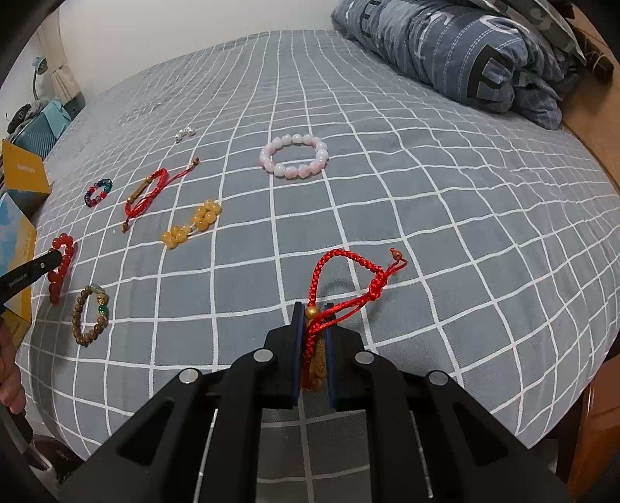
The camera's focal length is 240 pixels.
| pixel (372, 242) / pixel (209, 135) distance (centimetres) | 26 |
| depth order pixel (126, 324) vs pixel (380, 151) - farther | pixel (380, 151) |
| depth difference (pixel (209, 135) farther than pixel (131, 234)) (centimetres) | 9 |
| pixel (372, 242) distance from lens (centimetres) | 17 |
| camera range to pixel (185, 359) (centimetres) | 12 |
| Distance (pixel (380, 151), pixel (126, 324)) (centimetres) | 29 |
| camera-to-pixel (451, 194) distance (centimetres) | 19 |
